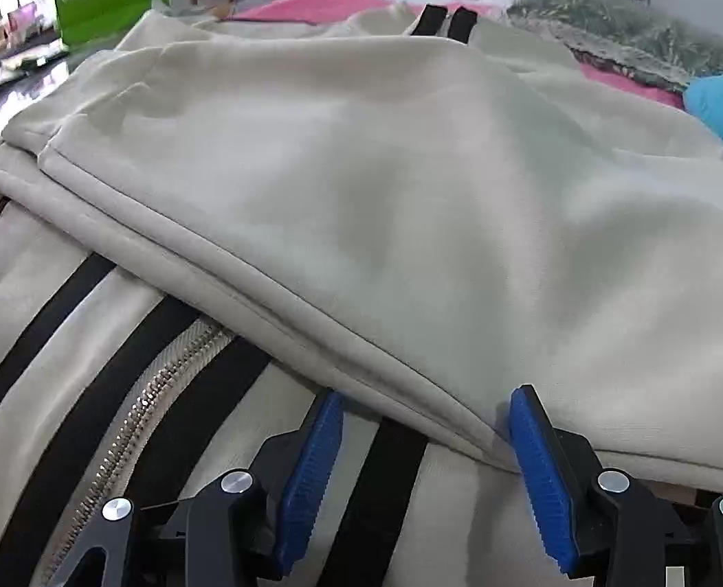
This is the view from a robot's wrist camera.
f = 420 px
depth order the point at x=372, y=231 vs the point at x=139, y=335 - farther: The point at x=372, y=231
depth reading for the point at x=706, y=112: 269 millimetres
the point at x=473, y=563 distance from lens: 93 millimetres
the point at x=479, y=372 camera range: 118 millimetres
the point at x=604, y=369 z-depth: 114 millimetres
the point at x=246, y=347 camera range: 125 millimetres
